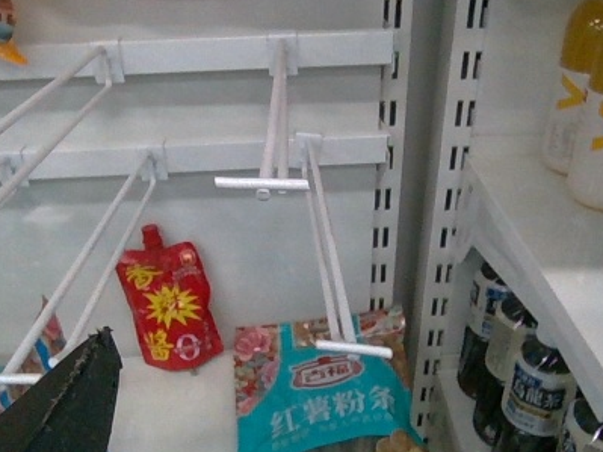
Query: Of the right or left border of the picture, which does the red pouch sit away from?
Result: Right
Query: After mirroring the image left-to-right, is the red pouch on the right or left side?
Result: Right
